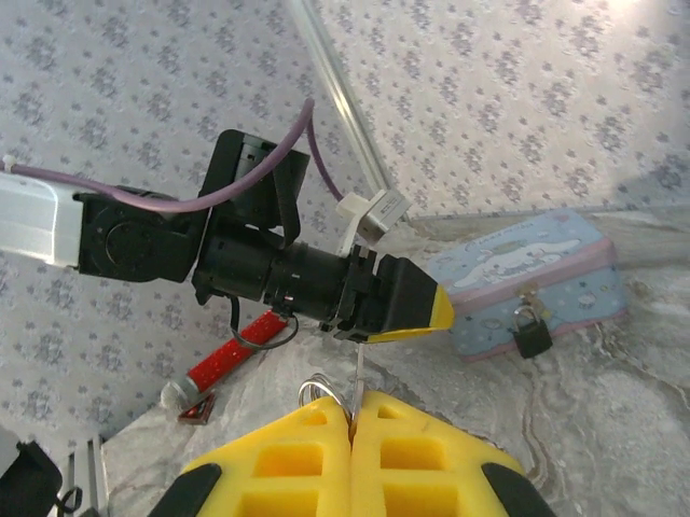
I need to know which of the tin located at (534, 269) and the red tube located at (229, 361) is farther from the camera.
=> I'd go with the red tube.
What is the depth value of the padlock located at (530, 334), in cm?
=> It's about 40.1 centimeters away.
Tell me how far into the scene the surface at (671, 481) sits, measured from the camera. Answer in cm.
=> Depth: 26.1 centimeters.
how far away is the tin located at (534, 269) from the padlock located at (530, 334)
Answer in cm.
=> roughly 6.2 centimeters
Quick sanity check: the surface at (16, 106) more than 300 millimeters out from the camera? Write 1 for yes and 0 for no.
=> 1
